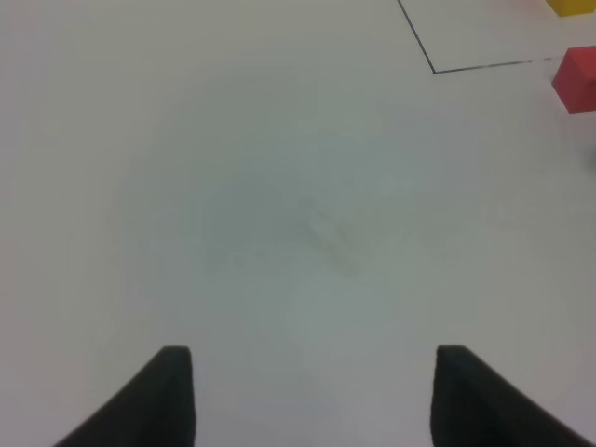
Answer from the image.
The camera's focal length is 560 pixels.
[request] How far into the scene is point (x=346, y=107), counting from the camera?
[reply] Around 49.6 centimeters.
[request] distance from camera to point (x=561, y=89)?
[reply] Around 51.5 centimeters.
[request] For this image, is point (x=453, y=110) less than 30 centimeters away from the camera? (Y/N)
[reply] N.
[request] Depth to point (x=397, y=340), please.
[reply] Around 36.4 centimeters.
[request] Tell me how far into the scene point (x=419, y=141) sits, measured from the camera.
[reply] Around 47.6 centimeters.
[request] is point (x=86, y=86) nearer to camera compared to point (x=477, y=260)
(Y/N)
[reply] N.
